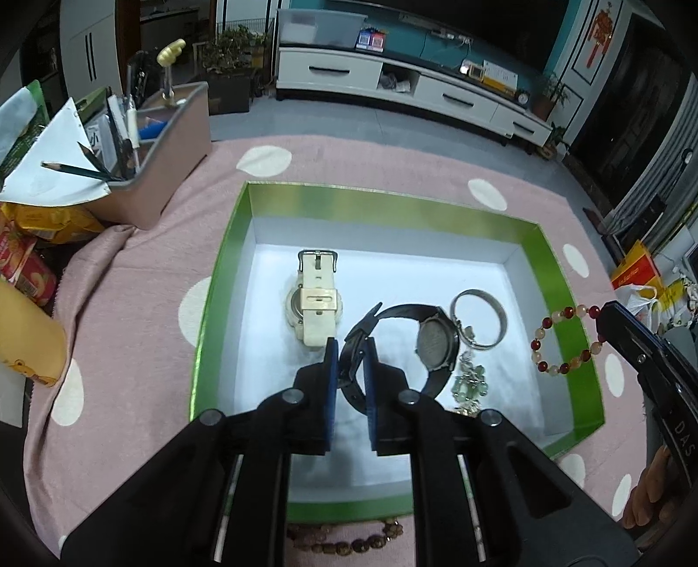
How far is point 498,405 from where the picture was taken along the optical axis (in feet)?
0.61

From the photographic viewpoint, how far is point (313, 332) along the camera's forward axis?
5.83 inches

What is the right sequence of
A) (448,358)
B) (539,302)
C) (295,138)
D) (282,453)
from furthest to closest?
(295,138), (539,302), (448,358), (282,453)

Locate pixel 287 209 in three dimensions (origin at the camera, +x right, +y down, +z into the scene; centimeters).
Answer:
(-4.8, -5.2, 20.1)

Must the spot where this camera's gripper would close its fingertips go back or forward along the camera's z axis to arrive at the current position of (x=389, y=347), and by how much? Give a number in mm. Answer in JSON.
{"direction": "forward", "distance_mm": 73}

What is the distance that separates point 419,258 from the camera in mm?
256

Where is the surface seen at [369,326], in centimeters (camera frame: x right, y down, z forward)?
(1.0, 2.4, 13.0)

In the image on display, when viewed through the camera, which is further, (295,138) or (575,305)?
(295,138)

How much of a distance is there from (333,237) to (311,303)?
93 mm

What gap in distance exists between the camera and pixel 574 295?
0.28 m

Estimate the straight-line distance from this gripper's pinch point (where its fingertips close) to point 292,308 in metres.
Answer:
0.07

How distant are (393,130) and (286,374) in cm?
150.9

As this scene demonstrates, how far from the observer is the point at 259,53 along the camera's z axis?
1149mm

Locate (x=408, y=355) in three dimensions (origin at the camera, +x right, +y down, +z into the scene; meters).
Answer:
(0.047, 0.062, 0.202)

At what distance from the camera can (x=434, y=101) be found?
4.540 feet

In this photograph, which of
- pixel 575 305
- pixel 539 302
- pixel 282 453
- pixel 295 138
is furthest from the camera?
pixel 295 138

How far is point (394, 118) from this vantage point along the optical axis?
4.746 ft

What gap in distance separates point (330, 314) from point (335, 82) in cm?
162.9

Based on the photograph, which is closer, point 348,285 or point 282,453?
point 282,453

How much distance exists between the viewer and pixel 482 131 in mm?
1565

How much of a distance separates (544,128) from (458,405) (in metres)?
2.28

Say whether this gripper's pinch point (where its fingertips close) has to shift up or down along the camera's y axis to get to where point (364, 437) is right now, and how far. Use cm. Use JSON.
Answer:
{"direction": "down", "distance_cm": 7.7}

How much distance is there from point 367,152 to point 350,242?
180 millimetres

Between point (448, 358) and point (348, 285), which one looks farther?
point (348, 285)

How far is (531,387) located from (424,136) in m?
1.54

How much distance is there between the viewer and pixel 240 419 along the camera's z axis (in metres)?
0.07

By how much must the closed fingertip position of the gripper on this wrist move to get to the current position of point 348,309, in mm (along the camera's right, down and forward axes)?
(0, -8, 85)
